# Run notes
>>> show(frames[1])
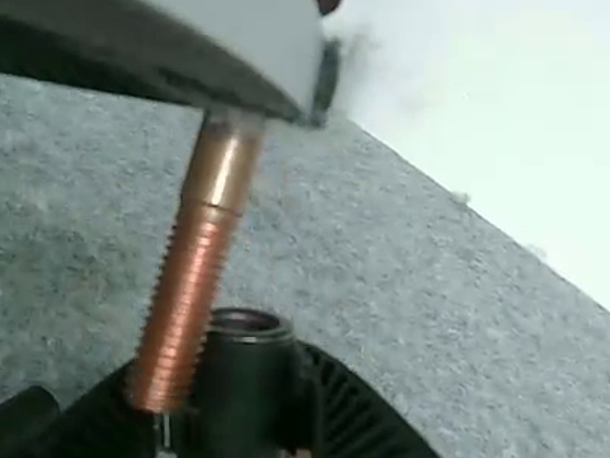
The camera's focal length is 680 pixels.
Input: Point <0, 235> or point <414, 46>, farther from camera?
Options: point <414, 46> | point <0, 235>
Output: point <414, 46>
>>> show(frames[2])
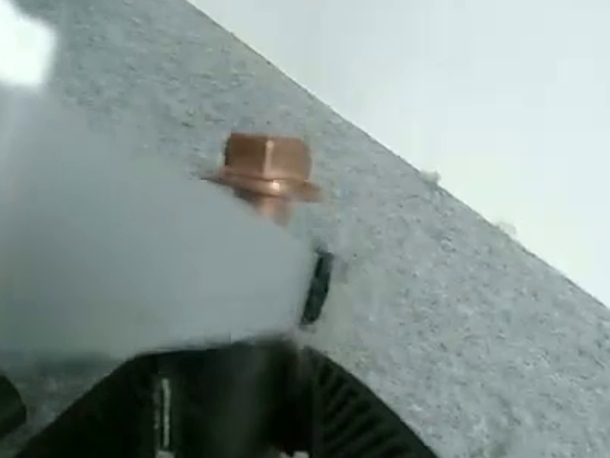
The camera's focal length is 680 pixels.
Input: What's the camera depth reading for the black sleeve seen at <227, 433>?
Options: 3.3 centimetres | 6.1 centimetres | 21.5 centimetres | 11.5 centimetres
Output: 11.5 centimetres
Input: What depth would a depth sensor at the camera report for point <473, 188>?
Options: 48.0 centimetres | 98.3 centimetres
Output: 48.0 centimetres
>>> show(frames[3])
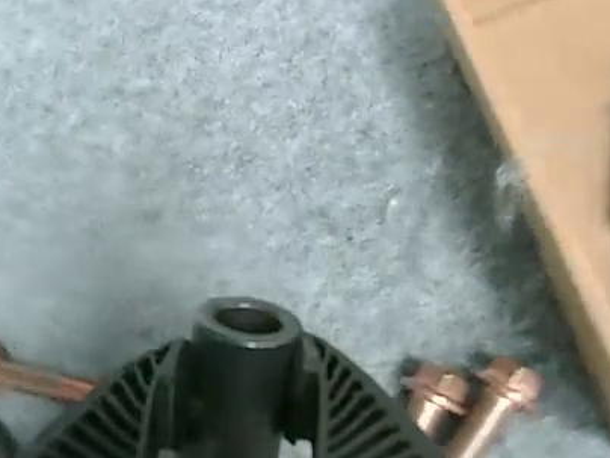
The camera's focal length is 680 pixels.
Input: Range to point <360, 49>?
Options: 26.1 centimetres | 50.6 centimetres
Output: 26.1 centimetres
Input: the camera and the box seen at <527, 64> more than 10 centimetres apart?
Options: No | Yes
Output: Yes
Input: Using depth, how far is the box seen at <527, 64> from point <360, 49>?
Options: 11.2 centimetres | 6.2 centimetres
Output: 6.2 centimetres
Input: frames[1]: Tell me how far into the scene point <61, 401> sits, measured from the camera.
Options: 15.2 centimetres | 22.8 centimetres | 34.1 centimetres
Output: 22.8 centimetres
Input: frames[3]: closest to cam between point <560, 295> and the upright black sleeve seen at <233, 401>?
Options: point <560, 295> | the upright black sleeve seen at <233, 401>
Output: the upright black sleeve seen at <233, 401>
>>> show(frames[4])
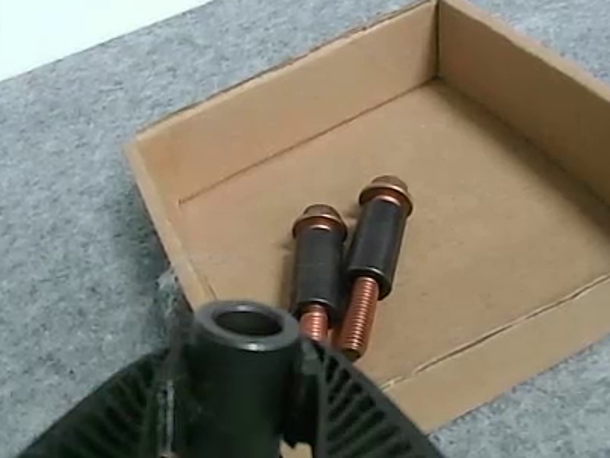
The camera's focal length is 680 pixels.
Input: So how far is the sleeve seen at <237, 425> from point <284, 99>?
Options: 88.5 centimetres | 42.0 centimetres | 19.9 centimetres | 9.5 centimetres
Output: 19.9 centimetres
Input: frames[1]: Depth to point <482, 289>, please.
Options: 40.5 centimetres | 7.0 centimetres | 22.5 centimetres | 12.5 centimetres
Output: 40.5 centimetres
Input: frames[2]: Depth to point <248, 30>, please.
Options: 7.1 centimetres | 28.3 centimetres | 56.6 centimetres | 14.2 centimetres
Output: 56.6 centimetres
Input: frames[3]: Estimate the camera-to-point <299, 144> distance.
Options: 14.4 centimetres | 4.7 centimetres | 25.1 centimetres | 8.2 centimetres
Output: 25.1 centimetres
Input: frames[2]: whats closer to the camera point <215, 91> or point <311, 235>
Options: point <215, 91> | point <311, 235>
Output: point <311, 235>
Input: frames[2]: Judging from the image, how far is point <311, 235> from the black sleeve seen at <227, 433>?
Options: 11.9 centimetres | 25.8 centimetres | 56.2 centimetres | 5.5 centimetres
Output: 25.8 centimetres
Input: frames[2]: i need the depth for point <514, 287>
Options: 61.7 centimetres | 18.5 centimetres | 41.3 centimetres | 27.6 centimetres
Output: 41.3 centimetres
